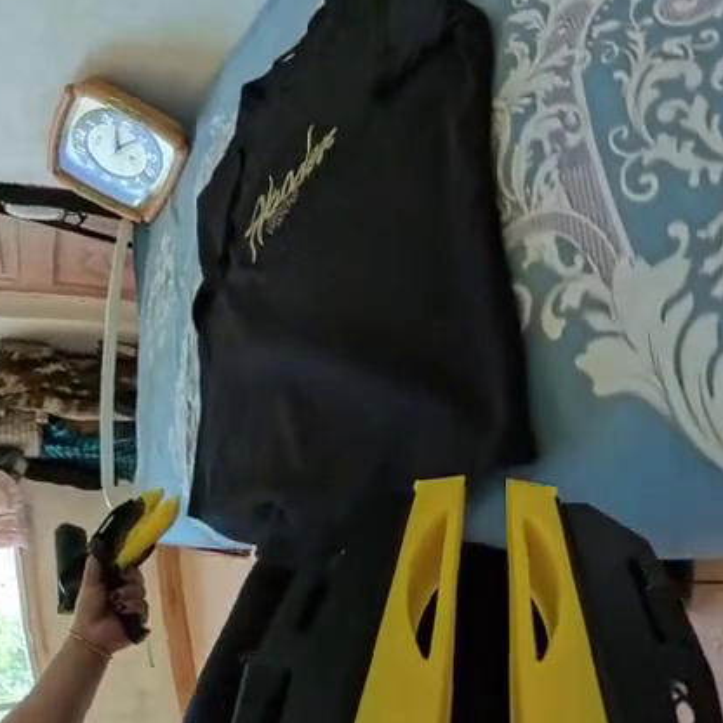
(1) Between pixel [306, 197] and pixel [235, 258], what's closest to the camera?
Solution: pixel [306, 197]
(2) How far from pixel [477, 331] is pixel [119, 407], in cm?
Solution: 257.3
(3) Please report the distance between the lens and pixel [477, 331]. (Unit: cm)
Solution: 27.2
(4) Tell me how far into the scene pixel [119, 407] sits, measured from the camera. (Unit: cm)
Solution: 245.9
